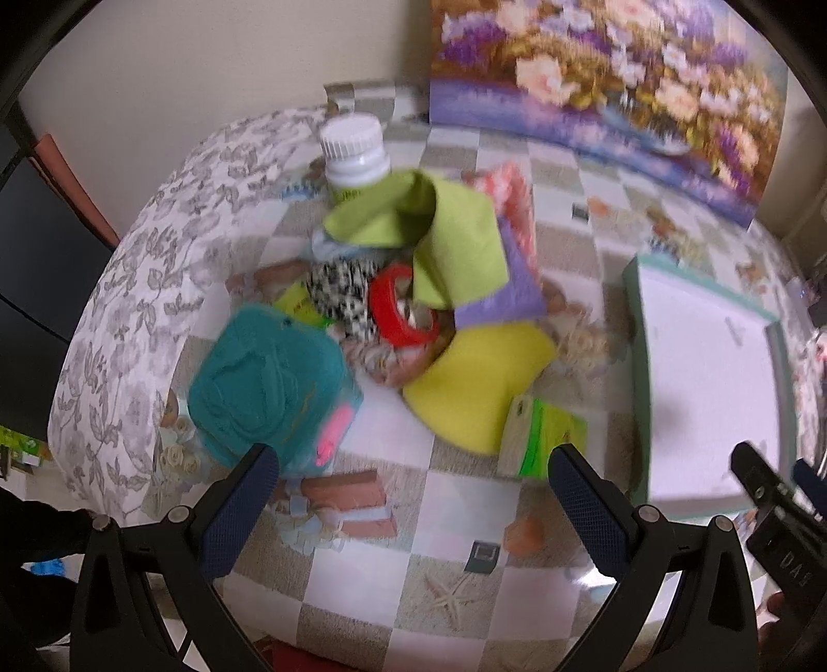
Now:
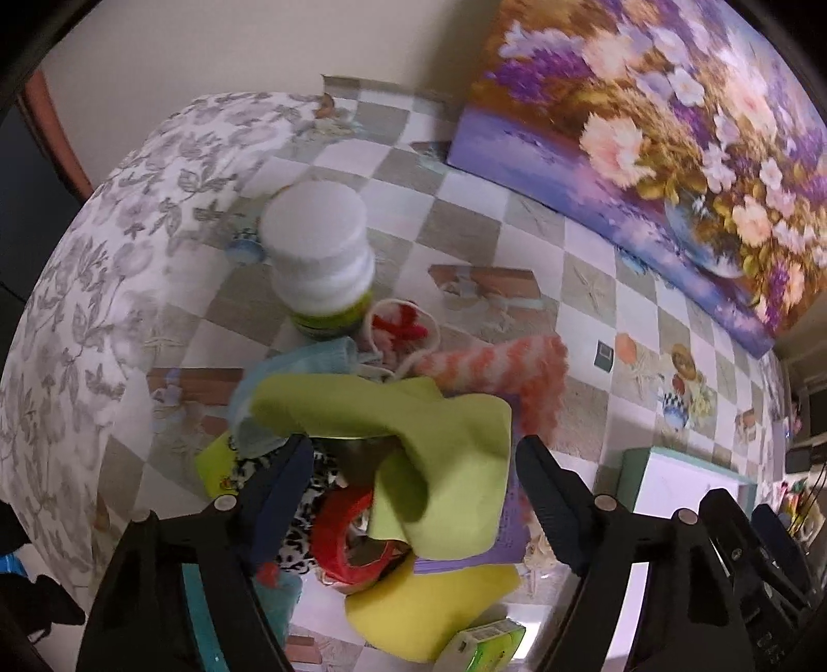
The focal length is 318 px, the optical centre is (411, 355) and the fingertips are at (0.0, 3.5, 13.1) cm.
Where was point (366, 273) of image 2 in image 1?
[386, 160]
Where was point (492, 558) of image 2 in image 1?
[519, 308]
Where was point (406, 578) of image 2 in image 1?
[453, 338]
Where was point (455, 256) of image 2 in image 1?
[448, 168]
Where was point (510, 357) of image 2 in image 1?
[486, 179]
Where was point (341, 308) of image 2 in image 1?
[374, 181]
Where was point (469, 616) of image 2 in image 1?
[522, 386]
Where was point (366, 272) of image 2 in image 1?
[386, 159]
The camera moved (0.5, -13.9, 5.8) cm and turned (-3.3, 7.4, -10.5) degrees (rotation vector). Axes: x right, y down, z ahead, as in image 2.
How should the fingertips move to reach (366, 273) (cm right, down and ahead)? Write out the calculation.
In image 1: (386, 160)
Lens distortion: too large to triangulate
Depth by eye ~ 15.9 cm
Right of the camera = (x - centre x) * depth / focal length = (366 - 411) * 15.9 / 318 = -2.2 cm
Down from the camera = (y - centre y) * depth / focal length = (273 - 355) * 15.9 / 318 = -4.1 cm
Offset = (right, down, depth) - fingertips = (-2.2, -4.1, 15.9) - (0.0, 3.5, 13.1) = (-2.2, -7.6, 2.8) cm
Would closing now pinch that exact spot? no
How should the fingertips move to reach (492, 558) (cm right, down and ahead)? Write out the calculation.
In image 1: (519, 308)
Lens distortion: too large to triangulate
Depth by eye ~ 14.0 cm
Right of the camera ~ 4.3 cm
Down from the camera ~ 10.8 cm
Offset = (right, down, depth) - fingertips = (4.3, 10.8, 14.0) - (0.0, 3.5, 13.1) = (4.3, 7.3, 0.9) cm
Would closing now pinch that exact spot? no
